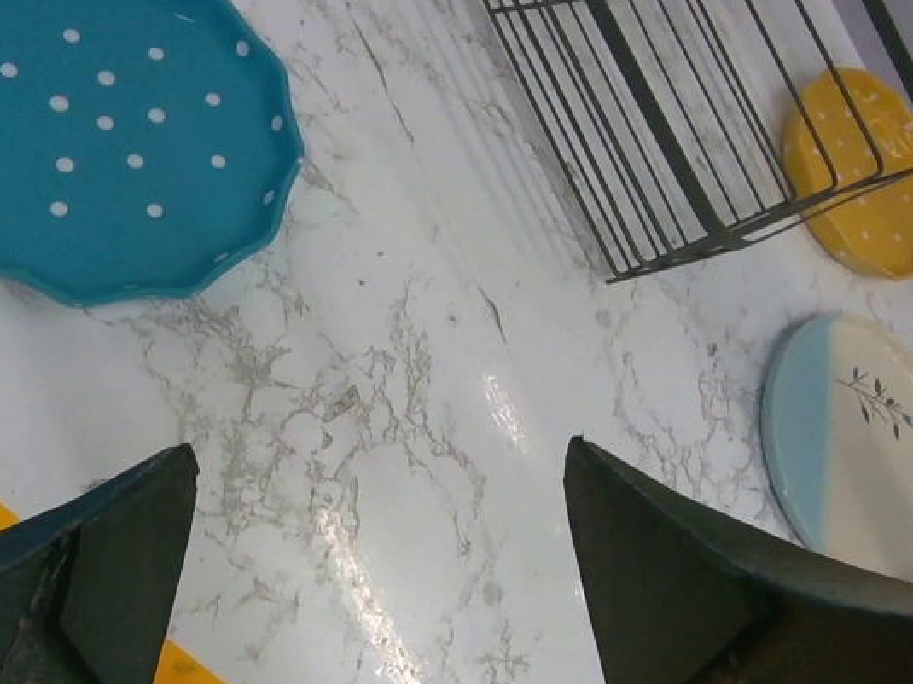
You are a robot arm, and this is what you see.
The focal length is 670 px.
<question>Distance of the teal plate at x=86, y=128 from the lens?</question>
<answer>330 millimetres.</answer>
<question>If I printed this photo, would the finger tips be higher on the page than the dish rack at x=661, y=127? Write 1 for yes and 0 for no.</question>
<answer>0.</answer>
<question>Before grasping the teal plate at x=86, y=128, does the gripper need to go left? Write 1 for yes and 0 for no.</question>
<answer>1</answer>
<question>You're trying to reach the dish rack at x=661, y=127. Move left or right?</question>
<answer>Right.</answer>
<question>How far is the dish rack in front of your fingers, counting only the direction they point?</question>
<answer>234 millimetres.</answer>
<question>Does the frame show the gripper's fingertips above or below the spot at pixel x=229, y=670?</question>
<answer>Above.</answer>
